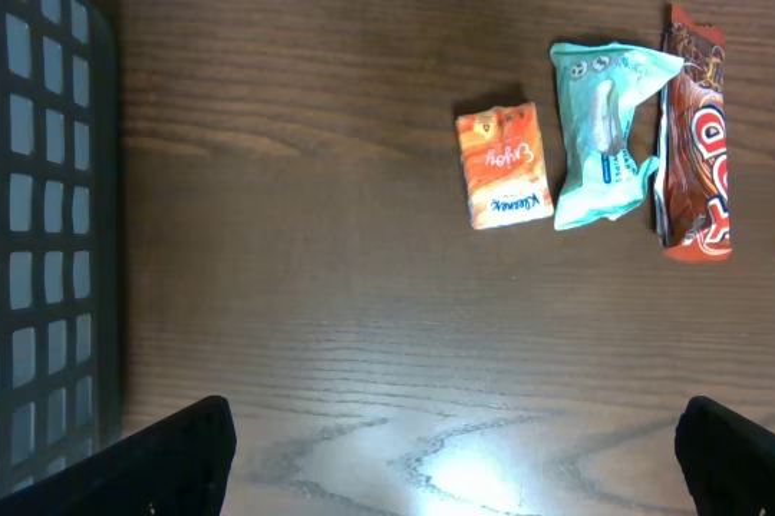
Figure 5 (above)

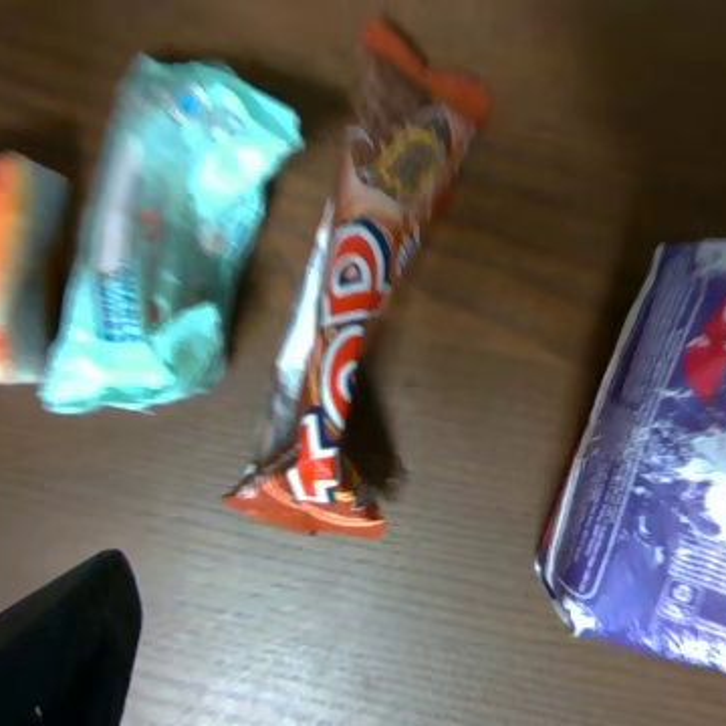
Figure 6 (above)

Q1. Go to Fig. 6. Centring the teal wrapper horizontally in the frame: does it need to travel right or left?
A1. right

